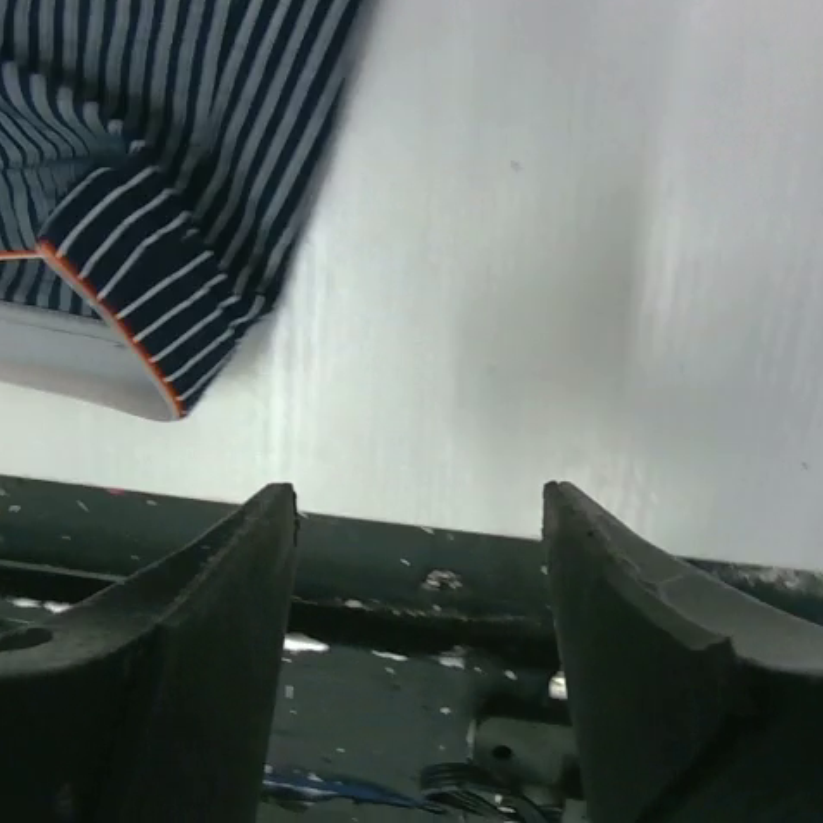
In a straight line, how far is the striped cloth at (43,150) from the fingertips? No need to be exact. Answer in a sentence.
Distance is 142 mm.
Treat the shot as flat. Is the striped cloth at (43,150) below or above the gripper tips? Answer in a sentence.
The striped cloth at (43,150) appears above the gripper tips in the shot.
